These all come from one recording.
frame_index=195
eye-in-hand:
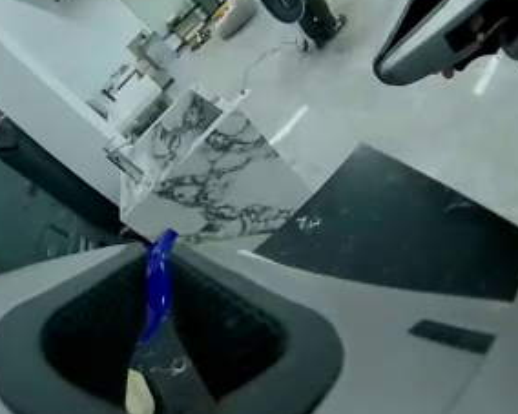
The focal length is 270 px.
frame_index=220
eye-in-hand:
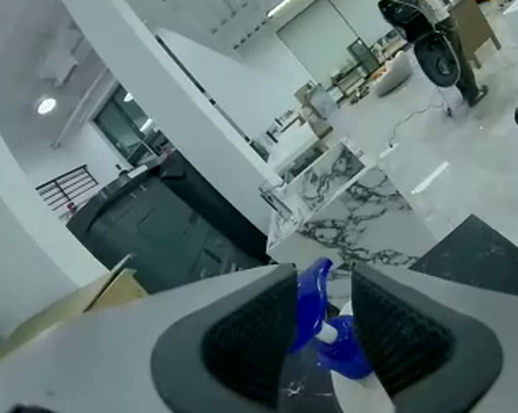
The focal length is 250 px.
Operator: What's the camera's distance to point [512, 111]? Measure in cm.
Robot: 109.9
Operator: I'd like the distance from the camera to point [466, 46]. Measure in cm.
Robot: 157.0
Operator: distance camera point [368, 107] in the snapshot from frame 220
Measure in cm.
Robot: 365.8
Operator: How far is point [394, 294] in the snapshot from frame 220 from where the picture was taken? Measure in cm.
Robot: 7.9
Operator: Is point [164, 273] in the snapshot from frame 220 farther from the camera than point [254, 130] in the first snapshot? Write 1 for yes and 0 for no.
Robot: 1
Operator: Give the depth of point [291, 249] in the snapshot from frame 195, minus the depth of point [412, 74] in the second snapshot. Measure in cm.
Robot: -271.9
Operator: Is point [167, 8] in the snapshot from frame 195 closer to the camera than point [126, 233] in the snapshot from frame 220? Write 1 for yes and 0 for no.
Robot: 0
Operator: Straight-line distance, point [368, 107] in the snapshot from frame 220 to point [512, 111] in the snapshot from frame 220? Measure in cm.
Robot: 277.7
